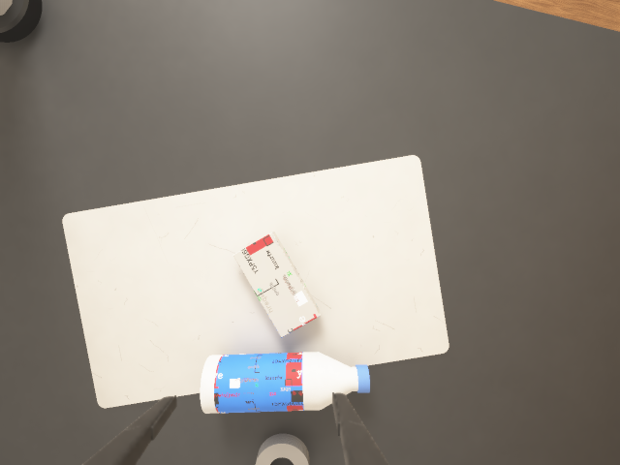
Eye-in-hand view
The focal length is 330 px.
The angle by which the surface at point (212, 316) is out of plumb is 90 degrees.
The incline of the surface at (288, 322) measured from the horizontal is 0 degrees.
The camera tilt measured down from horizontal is 88 degrees.
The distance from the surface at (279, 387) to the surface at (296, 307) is 0.087m.
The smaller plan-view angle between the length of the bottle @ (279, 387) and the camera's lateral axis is 2 degrees.
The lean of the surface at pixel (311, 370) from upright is 45 degrees.
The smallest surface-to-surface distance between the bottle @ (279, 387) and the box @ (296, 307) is 0.018m.
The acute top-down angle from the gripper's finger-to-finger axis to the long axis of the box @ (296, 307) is 60 degrees.
